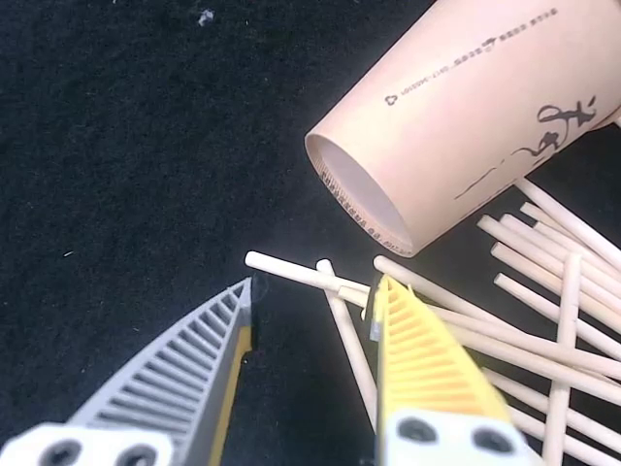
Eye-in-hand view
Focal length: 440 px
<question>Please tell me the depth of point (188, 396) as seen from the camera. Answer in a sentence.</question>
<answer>Looking through the camera, point (188, 396) is about 8.0 cm away.</answer>
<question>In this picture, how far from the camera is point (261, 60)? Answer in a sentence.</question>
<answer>Point (261, 60) appears at a camera distance of 19.8 cm.</answer>
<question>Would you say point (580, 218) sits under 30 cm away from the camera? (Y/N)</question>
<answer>Y.</answer>
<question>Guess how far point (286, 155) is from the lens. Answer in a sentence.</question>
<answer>The scene depth at point (286, 155) is 18.4 cm.</answer>
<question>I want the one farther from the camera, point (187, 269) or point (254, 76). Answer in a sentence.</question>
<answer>Measured from the camera, the farther of point (187, 269) and point (254, 76) is point (254, 76).</answer>
